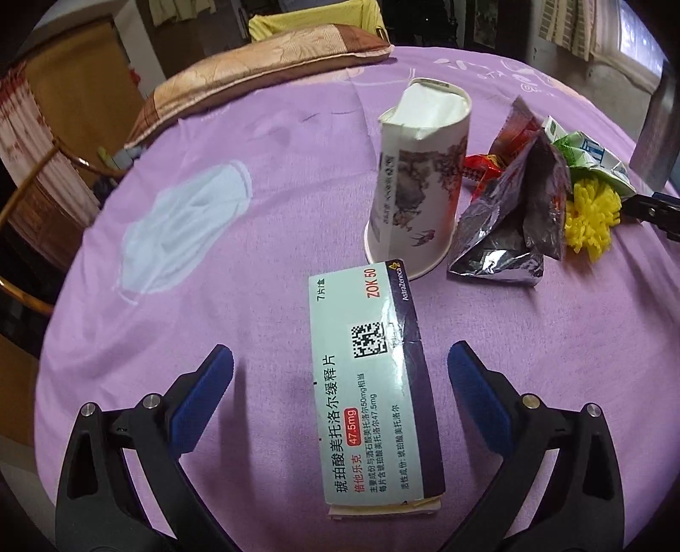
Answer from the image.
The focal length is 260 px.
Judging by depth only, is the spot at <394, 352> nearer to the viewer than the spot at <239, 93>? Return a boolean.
true

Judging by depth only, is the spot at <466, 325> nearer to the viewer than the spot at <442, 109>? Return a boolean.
false

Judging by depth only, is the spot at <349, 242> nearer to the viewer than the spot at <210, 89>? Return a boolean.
true

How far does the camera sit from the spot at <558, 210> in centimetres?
about 7.8 centimetres

